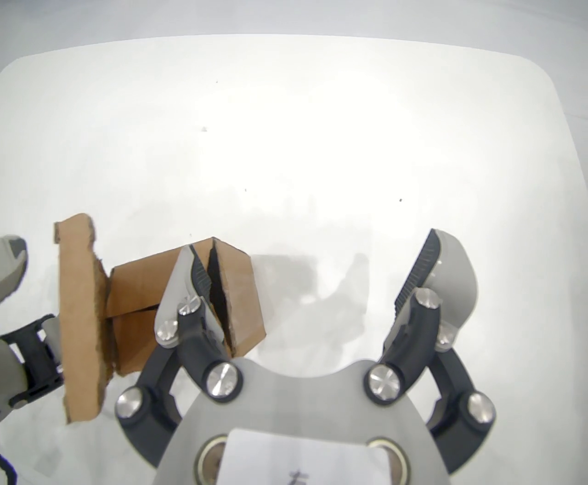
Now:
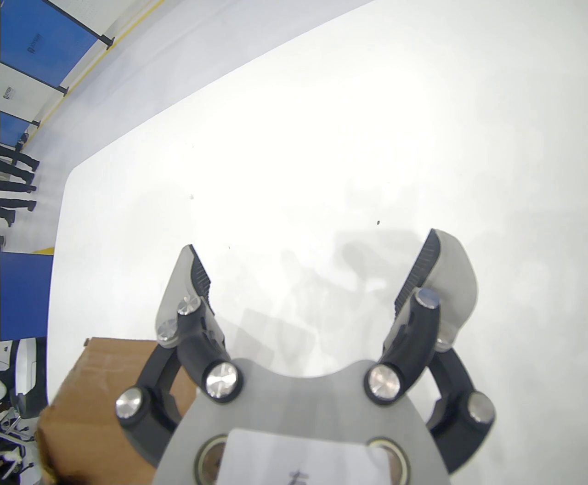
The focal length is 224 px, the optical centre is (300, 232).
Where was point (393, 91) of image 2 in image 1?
[427, 109]
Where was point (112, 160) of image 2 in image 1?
[89, 61]
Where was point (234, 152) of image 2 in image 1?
[270, 104]
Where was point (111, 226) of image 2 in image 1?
[65, 132]
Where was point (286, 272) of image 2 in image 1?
[312, 224]
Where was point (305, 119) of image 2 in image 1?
[351, 102]
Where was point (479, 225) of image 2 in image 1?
[473, 218]
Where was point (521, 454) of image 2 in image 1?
[490, 389]
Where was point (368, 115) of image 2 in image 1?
[405, 119]
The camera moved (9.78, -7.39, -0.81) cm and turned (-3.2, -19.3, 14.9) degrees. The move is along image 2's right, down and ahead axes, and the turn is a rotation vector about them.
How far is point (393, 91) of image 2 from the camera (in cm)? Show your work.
In image 1: (427, 109)
Lens distortion: small
Without the rotation = (427, 109) rotated by (3.2, 19.3, -14.9) degrees = (508, 3)
Shift in x = 508 - 393 = 115 px
Pixels from centre = 508 - 300 = 208 px
Depth = (focal length · move right - pixels from centre · move ahead) / shift = (224 · 9.78 - 208 · (-0.81)) / 115 = (2190.72 - (-168.48)) / 115 = 2359.2 / 115 = 20.5 cm
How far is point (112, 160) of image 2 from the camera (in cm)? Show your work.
In image 1: (89, 61)
Lens distortion: too large to triangulate
Depth by eye ≈ 44.6 cm
